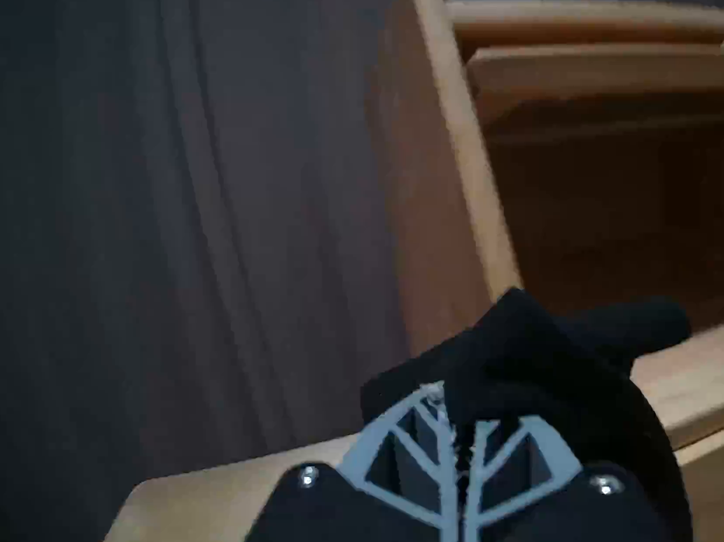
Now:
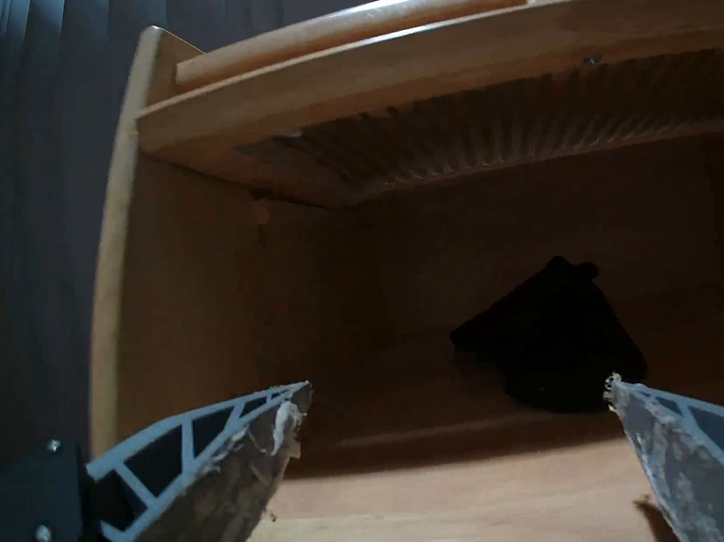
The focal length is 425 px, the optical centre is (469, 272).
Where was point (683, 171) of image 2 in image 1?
[647, 148]
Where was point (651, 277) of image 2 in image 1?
[623, 231]
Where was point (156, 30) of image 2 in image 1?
out of view
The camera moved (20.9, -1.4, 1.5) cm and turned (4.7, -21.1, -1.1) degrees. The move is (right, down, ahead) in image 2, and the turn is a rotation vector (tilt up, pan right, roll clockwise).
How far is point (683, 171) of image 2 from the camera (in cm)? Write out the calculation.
Same point in image 1: (647, 148)
Lens distortion: small
Corrected for the turn = (647, 148) rotated by (-4.7, 21.1, 1.1) degrees = (872, 163)
Parallax in x = 872 - 683 = 189 px
Pixels from centre = 872 - 469 = 403 px
Depth = (focal length × move right - pixels from centre × move ahead) / parallax = (425 × 20.9 - 403 × 1.5) / 189 = (8882.5 - 604.5) / 189 = 8278 / 189 = 43.8 cm
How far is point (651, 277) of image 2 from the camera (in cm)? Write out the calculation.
Same point in image 1: (623, 231)
Lens distortion: small
Corrected for the turn = (623, 231) rotated by (-4.7, 21.1, 1.1) degrees = (838, 266)
Parallax in x = 838 - 651 = 187 px
Pixels from centre = 838 - 469 = 369 px
Depth = (focal length × move right - pixels from centre × move ahead) / parallax = (425 × 20.9 - 369 × 1.5) / 187 = (8882.5 - 553.5) / 187 = 8329 / 187 = 44.5 cm
